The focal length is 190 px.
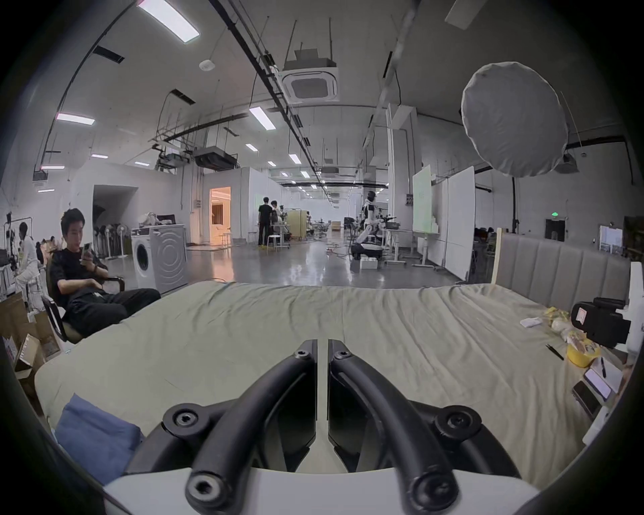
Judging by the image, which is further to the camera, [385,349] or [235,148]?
[235,148]

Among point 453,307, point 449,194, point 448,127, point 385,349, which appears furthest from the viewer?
point 448,127

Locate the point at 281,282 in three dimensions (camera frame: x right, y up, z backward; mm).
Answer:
(-604, -361, -2787)

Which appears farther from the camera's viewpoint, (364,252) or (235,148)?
(235,148)

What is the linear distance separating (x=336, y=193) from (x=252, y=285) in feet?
23.39

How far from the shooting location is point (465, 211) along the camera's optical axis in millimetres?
2327

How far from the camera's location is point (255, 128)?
5833 millimetres

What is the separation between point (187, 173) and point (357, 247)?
7.08 m

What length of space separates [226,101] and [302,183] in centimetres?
436.0

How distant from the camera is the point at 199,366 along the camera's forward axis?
36.3 centimetres

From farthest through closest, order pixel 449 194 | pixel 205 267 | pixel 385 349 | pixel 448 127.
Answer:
pixel 448 127 → pixel 205 267 → pixel 449 194 → pixel 385 349

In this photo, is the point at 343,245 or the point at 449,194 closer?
the point at 449,194

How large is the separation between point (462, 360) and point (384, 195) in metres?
7.96

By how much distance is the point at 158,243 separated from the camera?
170.5 cm

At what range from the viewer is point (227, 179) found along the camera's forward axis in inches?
257.61

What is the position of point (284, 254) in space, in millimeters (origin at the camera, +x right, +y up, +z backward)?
(-987, 95, -4955)

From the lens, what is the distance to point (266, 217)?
19.368 ft

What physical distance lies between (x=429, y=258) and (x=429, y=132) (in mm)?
5431

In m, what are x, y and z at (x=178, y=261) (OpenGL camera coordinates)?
(-1.888, -0.041, -2.051)

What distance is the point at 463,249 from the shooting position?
2.43 metres

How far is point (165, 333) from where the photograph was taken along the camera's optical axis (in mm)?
465

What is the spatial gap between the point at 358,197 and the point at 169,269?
6920 millimetres

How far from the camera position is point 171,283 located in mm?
1946
